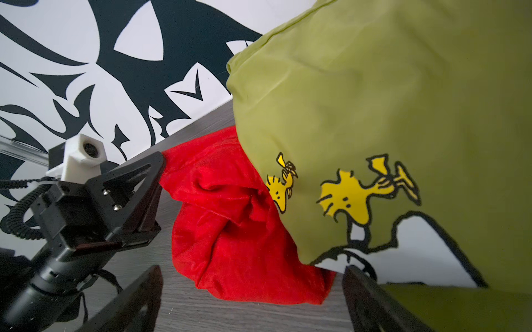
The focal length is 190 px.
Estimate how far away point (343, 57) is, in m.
0.15
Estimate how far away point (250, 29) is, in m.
0.28
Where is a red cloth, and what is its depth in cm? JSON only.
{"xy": [230, 216], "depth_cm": 17.7}
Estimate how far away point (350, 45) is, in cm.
14.7
